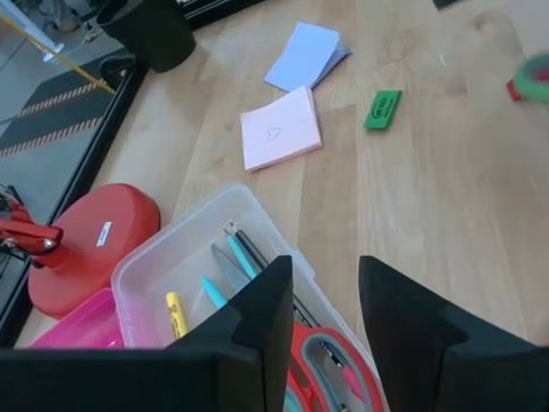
Q1. Along the image's horizontal axis, which side of the teal pen @ column 213, row 291 do the jaws fall on?
A1. right

Q2. quick one: does the red-handled scissors @ column 311, row 389 move right or left to get to the yellow pen @ column 172, row 296?
A2. left

Q3. To reach the red-handled scissors @ column 311, row 389, which vertical direction in the picture must the yellow pen @ column 172, row 296 travel?
A3. down

Q4. With the red-handled scissors @ column 311, row 389 as the fixed target, is the teal pen @ column 213, row 291 moved down or up in the image?
A4. down

